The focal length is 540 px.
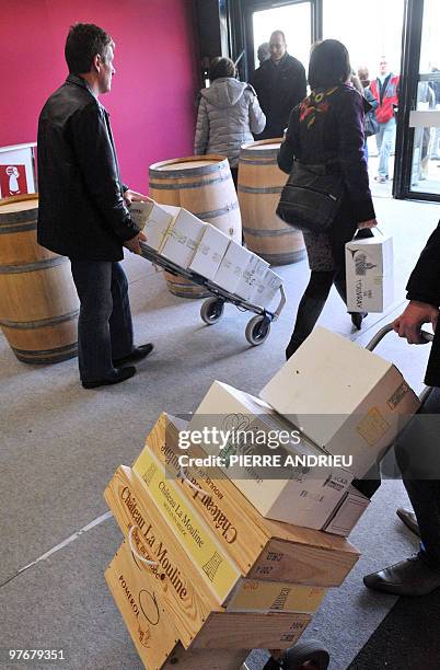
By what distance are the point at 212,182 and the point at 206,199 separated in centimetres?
13

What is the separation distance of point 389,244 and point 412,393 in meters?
1.23

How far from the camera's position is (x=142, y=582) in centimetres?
132

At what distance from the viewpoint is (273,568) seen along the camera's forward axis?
1084mm

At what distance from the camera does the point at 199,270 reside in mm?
2914

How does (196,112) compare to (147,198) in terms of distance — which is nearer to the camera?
(147,198)

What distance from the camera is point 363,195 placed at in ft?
8.20

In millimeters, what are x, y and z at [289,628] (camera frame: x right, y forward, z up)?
(164, 1274, -692)

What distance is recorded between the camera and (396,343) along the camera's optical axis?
313 centimetres

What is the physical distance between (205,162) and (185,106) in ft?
11.2

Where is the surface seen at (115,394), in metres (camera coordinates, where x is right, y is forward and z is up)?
(-0.56, 2.92, -0.32)

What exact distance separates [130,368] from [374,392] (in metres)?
2.08

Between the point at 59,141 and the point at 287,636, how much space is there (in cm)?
212

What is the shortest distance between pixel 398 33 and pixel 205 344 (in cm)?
425

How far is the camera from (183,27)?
658 cm

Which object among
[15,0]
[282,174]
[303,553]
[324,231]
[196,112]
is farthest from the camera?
[196,112]

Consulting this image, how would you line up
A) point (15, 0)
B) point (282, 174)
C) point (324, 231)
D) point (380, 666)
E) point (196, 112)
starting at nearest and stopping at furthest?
point (380, 666) < point (324, 231) < point (282, 174) < point (15, 0) < point (196, 112)

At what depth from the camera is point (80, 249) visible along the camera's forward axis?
2613 mm

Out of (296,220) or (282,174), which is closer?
(296,220)

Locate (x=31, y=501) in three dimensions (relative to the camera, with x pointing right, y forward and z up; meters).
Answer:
(-0.77, 2.20, -0.68)

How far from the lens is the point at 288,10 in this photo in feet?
21.0

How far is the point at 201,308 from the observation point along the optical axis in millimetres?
3629

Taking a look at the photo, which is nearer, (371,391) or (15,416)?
(371,391)
